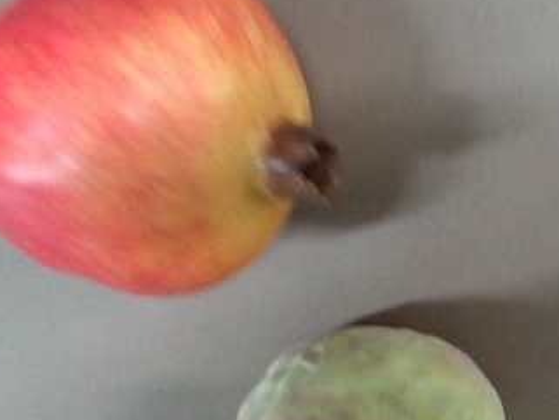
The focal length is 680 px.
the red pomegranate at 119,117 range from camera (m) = 0.127
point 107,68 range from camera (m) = 0.125
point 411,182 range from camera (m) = 0.177
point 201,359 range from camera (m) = 0.219
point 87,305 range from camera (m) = 0.232
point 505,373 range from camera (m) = 0.179
